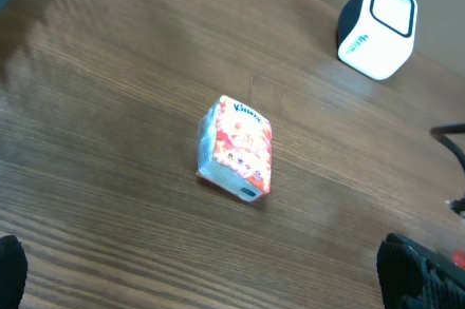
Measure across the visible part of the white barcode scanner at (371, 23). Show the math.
Actual size ≈ 11.4 cm
Edge pixels: (343, 7), (412, 47)
Size in the image = √((412 − 343)² + (47 − 7)²) = 80 px
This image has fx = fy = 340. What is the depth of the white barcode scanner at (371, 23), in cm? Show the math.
Depth = focal length × actual size / size in the image = 340 × 11.4 / 80 = 48.5 cm
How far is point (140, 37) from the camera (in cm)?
33.0
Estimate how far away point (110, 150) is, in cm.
24.6
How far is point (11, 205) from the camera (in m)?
0.199
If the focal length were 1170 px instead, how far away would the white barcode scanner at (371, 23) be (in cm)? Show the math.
Depth = focal length × actual size / size in the image = 1170 × 11.4 / 80 = 166.7 cm
